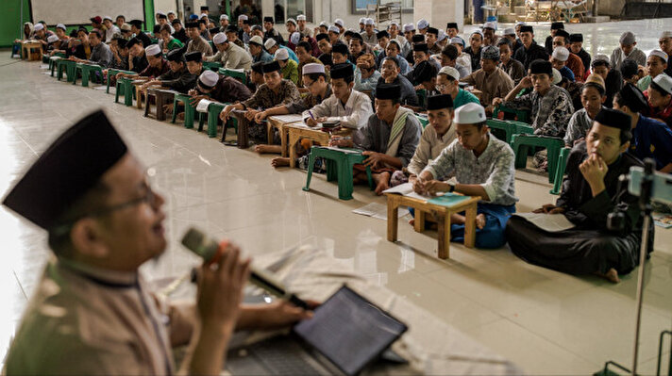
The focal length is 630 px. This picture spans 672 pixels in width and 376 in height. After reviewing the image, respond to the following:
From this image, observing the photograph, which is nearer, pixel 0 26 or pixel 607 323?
pixel 607 323

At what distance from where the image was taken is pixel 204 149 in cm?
800

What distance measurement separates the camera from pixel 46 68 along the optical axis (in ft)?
59.1

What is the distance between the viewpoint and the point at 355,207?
5.60 m

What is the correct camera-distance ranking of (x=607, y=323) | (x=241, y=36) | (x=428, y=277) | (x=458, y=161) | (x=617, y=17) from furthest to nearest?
(x=617, y=17) > (x=241, y=36) > (x=458, y=161) > (x=428, y=277) > (x=607, y=323)

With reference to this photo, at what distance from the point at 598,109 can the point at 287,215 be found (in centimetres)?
304

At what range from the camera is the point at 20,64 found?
747 inches

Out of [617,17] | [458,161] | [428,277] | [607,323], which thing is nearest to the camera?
[607,323]

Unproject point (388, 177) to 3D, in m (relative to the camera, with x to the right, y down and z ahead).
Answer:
(0.49, -0.10, 5.92)

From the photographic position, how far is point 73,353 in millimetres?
1342

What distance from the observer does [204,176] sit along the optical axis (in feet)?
22.1

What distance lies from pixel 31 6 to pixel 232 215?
20120 millimetres

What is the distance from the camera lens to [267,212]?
18.2ft

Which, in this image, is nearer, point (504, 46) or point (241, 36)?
point (504, 46)

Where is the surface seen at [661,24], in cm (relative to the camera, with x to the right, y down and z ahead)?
(1231, -622, 2386)

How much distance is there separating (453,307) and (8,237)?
3635 millimetres

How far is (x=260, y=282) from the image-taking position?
201 centimetres

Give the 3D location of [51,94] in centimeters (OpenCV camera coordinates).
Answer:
(-585, -192, 1296)

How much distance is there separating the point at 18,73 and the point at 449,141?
14.9 meters

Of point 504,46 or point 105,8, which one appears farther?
point 105,8

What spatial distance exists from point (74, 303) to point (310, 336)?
2.53ft

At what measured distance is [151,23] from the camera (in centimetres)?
2386

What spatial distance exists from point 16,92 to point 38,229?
377 inches
